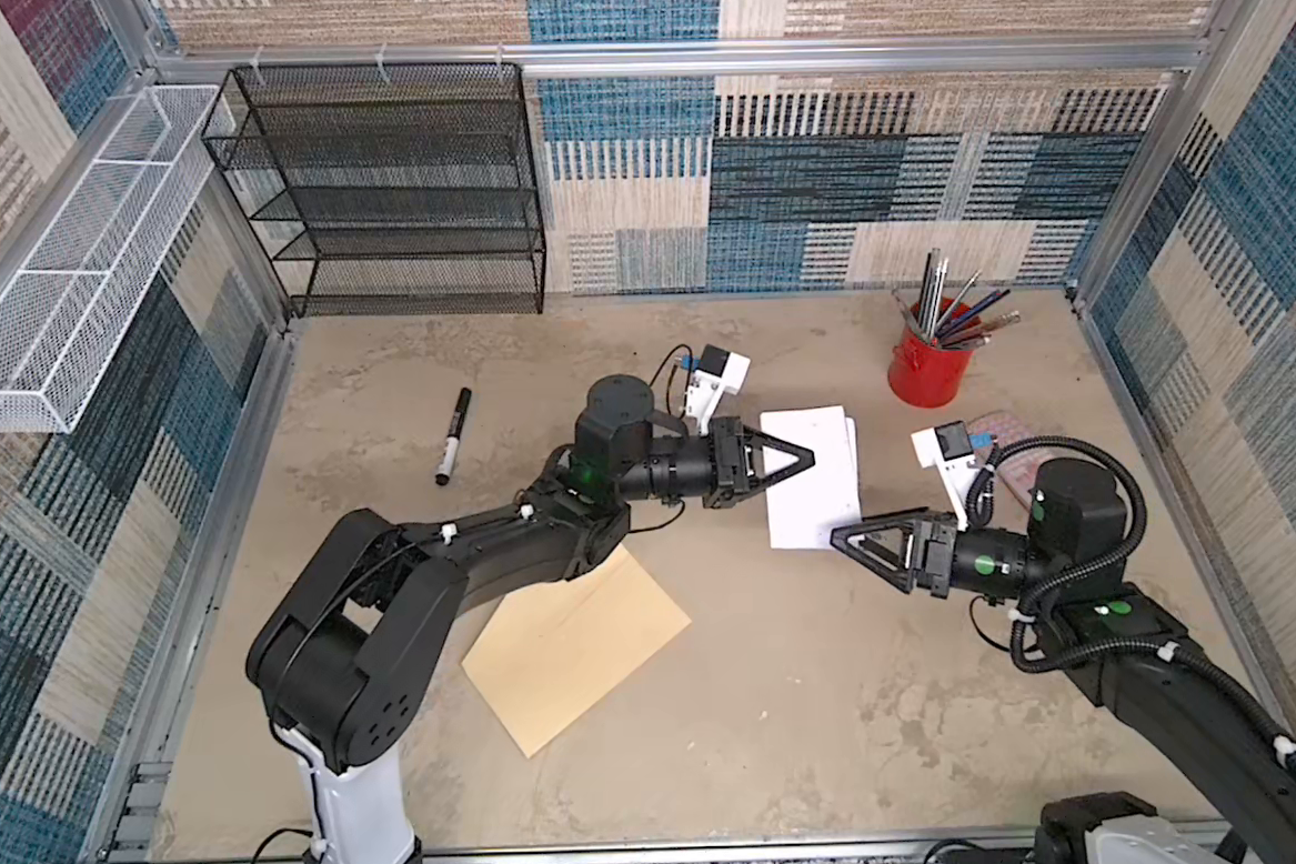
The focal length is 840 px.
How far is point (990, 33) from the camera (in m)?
0.959
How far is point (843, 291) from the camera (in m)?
1.264
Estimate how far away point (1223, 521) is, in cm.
98.6
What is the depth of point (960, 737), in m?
0.841
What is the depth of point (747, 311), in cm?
123.0
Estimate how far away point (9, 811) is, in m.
0.742
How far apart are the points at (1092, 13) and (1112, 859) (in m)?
0.845
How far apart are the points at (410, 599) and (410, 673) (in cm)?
4.2
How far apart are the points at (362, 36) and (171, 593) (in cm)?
68.4
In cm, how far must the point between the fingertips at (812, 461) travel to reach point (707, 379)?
12.4
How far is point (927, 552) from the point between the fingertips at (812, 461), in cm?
14.0
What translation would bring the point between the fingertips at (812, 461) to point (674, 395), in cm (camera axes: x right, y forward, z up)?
-12.8, 2.7, 6.1
